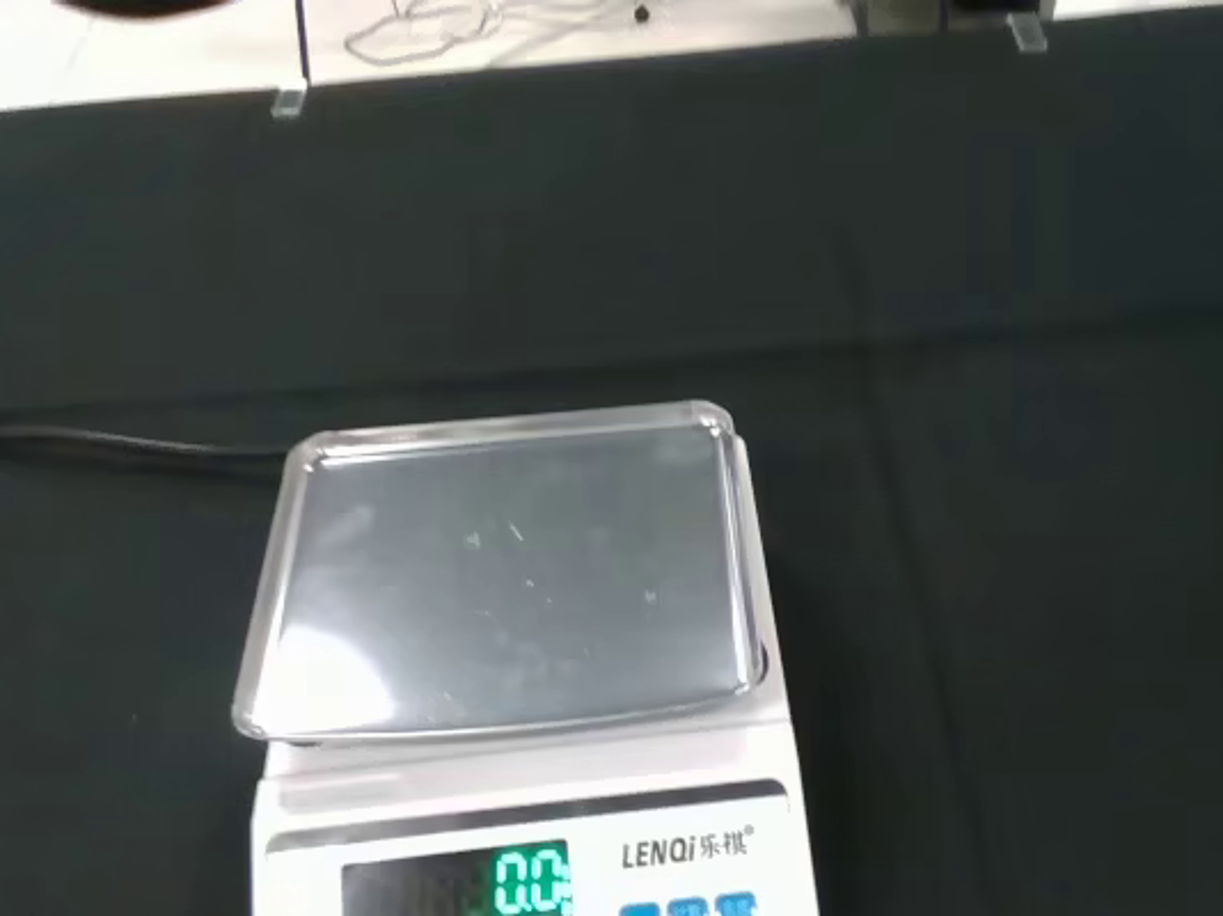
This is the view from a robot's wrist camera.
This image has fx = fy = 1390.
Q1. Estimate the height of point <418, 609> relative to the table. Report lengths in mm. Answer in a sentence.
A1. Point <418, 609> is 73 millimetres above the table.

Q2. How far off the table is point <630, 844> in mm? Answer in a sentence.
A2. Relative to the table, the height of point <630, 844> is 44 millimetres.

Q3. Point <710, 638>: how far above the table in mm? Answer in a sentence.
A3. Relative to the table, the height of point <710, 638> is 73 millimetres.

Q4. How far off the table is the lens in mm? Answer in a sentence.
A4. The camera is 452 millimetres above the table.

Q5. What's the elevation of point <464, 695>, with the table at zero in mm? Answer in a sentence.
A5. Point <464, 695> is 72 millimetres above the table.

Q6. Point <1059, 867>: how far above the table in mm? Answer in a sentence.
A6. Point <1059, 867> is 0 millimetres above the table.

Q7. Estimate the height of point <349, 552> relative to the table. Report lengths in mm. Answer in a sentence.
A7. Measured up from the table, point <349, 552> is at 74 millimetres.

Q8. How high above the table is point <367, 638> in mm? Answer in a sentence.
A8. Point <367, 638> is 74 millimetres above the table.

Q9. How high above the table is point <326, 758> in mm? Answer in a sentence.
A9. Point <326, 758> is 59 millimetres above the table.

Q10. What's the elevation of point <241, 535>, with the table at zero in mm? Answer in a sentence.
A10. Point <241, 535> is 0 millimetres above the table.

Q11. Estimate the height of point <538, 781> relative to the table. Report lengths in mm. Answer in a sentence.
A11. Measured up from the table, point <538, 781> is at 54 millimetres.

